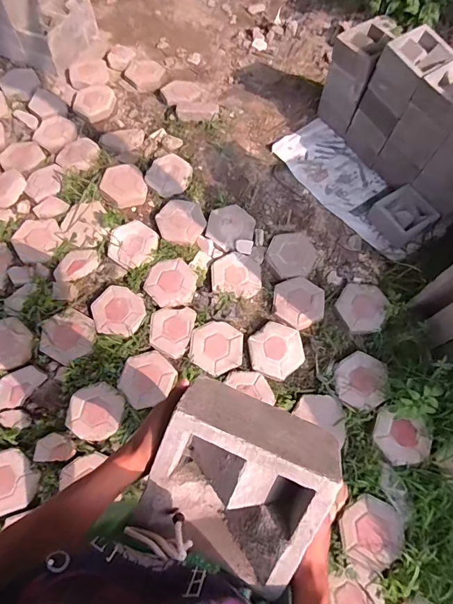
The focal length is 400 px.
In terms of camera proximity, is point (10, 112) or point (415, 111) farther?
point (10, 112)

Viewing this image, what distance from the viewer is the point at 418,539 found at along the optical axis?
1249 mm

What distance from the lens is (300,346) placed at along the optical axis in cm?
149.9

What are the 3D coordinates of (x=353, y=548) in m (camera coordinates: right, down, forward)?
(0.405, 0.784, 1.264)

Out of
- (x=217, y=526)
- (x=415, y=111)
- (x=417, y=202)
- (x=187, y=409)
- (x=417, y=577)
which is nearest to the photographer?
(x=187, y=409)

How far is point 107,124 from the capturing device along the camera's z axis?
6.403ft

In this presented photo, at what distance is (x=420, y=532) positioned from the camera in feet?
4.109

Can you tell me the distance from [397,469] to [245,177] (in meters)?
1.321

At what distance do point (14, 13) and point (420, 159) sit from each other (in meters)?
1.990

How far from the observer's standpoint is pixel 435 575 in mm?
1173

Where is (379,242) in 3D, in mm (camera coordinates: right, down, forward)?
(651, -252, 1693)

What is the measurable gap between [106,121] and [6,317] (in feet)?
3.549

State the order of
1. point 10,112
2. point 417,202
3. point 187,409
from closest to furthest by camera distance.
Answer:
1. point 187,409
2. point 417,202
3. point 10,112

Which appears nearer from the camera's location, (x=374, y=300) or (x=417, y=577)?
(x=417, y=577)

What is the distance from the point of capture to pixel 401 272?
5.261 ft

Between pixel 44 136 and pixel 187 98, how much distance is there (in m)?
0.731

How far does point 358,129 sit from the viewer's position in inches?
69.55

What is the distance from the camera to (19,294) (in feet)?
5.131

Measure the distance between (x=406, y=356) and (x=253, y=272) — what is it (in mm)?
651

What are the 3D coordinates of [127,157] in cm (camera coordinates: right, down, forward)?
(-45.6, -66.7, 183.4)

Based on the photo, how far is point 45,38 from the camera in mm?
1983

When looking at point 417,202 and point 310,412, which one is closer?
point 310,412

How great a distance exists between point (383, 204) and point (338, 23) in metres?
1.214
